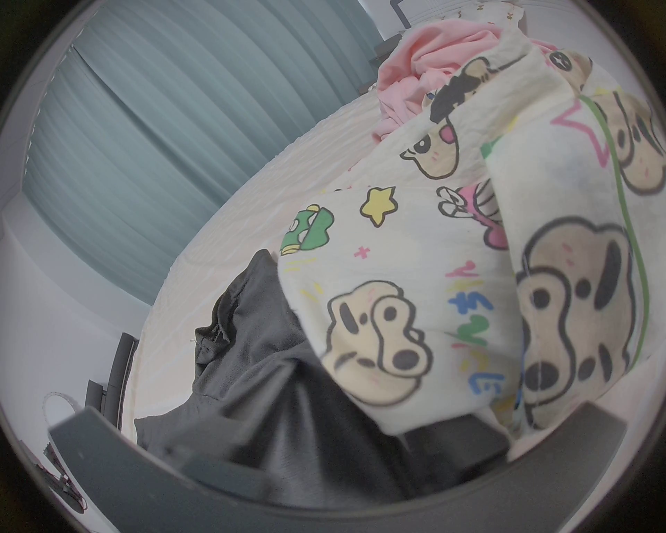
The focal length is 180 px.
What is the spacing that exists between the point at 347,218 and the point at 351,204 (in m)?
0.01

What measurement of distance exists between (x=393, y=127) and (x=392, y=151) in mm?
85

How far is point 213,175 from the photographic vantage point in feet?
3.37

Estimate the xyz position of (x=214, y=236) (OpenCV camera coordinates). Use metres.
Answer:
(-0.374, -0.094, 0.500)

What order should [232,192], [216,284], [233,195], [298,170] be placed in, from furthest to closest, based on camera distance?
[232,192] → [233,195] → [298,170] → [216,284]

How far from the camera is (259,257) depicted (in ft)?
0.61

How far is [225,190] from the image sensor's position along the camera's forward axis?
112.2cm

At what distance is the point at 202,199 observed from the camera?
1110mm

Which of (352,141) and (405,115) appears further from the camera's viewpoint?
(352,141)

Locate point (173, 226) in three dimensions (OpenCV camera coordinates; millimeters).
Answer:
(-1312, -334, 1157)

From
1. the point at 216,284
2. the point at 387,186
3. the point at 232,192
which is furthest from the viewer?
the point at 232,192

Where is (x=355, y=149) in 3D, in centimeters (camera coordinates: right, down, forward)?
(3.6, -18.6, 25.4)

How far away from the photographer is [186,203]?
3.556ft

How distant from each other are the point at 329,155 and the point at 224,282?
0.29 metres

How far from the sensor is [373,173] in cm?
11.7

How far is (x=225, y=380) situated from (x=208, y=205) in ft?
4.73

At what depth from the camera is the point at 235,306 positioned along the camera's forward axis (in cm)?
17.0

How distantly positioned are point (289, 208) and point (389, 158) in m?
0.18

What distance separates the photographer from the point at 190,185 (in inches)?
40.01

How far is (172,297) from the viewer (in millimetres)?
472

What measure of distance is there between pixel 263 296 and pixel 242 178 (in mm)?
1282

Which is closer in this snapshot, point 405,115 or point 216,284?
point 405,115
